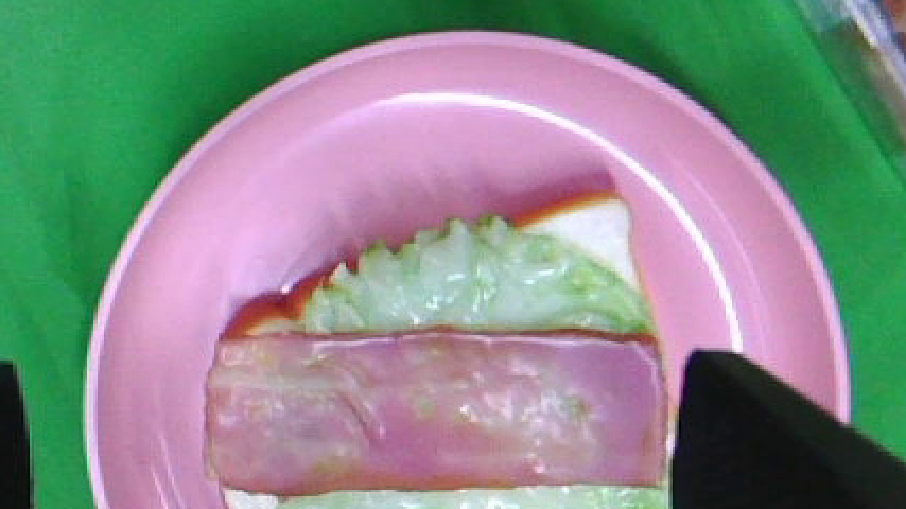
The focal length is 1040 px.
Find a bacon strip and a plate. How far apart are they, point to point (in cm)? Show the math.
Bacon strip: at (416, 412), depth ≈ 28.9 cm
Plate: at (397, 136), depth ≈ 30.6 cm
Difference across the image ≈ 7.7 cm
Depth difference = 30.6 − 28.9 = 1.7 cm
Total distance = √(difference across the image² + depth difference²) = √(7.7² + 1.7²) = 7.9 cm
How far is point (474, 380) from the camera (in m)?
0.289
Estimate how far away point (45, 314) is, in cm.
31.9
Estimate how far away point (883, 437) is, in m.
0.322
